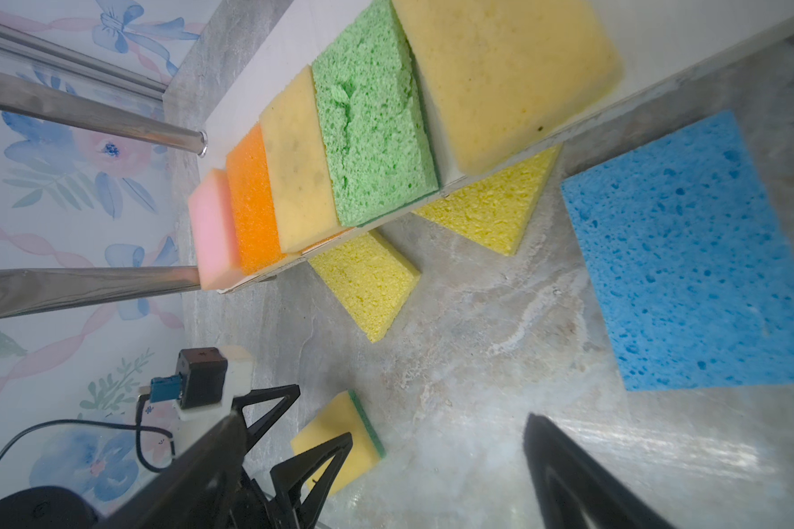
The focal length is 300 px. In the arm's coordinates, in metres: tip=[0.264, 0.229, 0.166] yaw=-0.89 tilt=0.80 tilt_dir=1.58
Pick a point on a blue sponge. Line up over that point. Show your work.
Blue sponge: at (711, 314)
Where the gripper would land: (523, 338)
Error right in the picture ~ 0.092 m
Error up in the picture ~ 0.027 m
Picture right, in the arm's axes = (cos(yaw), sin(yaw)) = (cos(-0.89), sin(-0.89)) = (0.629, -0.777)
Picture up, in the arm's axes = (-sin(yaw), cos(yaw)) = (0.777, 0.629)
Move = error right * picture right + error up * picture up = 0.092 * (0.629, -0.777) + 0.027 * (0.777, 0.629) = (0.079, -0.055) m
Goal = tip + move = (0.264, 0.229) + (0.079, -0.055) = (0.343, 0.174) m
Length of the move = sqrt(0.079**2 + (-0.055)**2) = 0.096 m
Already lined up (within 0.02 m)? 0.096 >= 0.02, so no
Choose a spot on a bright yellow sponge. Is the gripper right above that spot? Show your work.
Bright yellow sponge: at (342, 416)
Where the gripper would land: (523, 338)
Error right in the picture ~ -0.165 m
Error up in the picture ~ -0.096 m
Picture right, in the arm's axes = (cos(yaw), sin(yaw)) = (cos(-0.89), sin(-0.89)) = (0.629, -0.777)
Picture up, in the arm's axes = (-sin(yaw), cos(yaw)) = (0.777, 0.629)
Move = error right * picture right + error up * picture up = -0.165 * (0.629, -0.777) + (-0.096) * (0.777, 0.629) = (-0.178, 0.068) m
Goal = tip + move = (0.264, 0.229) + (-0.178, 0.068) = (0.086, 0.297) m
Length of the move = sqrt((-0.178)**2 + 0.068**2) = 0.191 m
Lined up (within 0.02 m)? 0.191 >= 0.02, so no
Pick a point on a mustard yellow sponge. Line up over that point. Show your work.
Mustard yellow sponge: at (369, 275)
Where the gripper would land: (523, 338)
Error right in the picture ~ -0.131 m
Error up in the picture ~ 0.038 m
Picture right, in the arm's axes = (cos(yaw), sin(yaw)) = (cos(-0.89), sin(-0.89)) = (0.629, -0.777)
Picture up, in the arm's axes = (-sin(yaw), cos(yaw)) = (0.777, 0.629)
Move = error right * picture right + error up * picture up = -0.131 * (0.629, -0.777) + 0.038 * (0.777, 0.629) = (-0.053, 0.126) m
Goal = tip + move = (0.264, 0.229) + (-0.053, 0.126) = (0.211, 0.355) m
Length of the move = sqrt((-0.053)**2 + 0.126**2) = 0.137 m
Already lined up (within 0.02 m)? 0.137 >= 0.02, so no
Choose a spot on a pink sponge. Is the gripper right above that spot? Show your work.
Pink sponge: at (209, 203)
Where the gripper would land: (523, 338)
Error right in the picture ~ -0.274 m
Error up in the picture ~ 0.105 m
Picture right, in the arm's axes = (cos(yaw), sin(yaw)) = (cos(-0.89), sin(-0.89)) = (0.629, -0.777)
Picture up, in the arm's axes = (-sin(yaw), cos(yaw)) = (0.777, 0.629)
Move = error right * picture right + error up * picture up = -0.274 * (0.629, -0.777) + 0.105 * (0.777, 0.629) = (-0.091, 0.279) m
Goal = tip + move = (0.264, 0.229) + (-0.091, 0.279) = (0.173, 0.508) m
Length of the move = sqrt((-0.091)**2 + 0.279**2) = 0.293 m
Lined up (within 0.02 m)? 0.293 >= 0.02, so no
